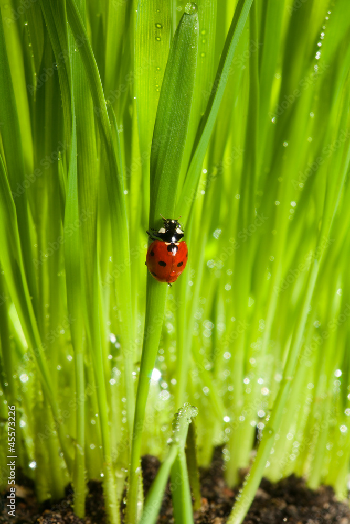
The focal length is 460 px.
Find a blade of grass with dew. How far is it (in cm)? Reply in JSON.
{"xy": [77, 325], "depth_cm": 6.0}
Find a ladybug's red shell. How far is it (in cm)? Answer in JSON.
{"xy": [167, 260], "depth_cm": 5.3}
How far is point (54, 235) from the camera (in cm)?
6.4
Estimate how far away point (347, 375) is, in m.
0.070
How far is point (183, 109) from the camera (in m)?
0.049
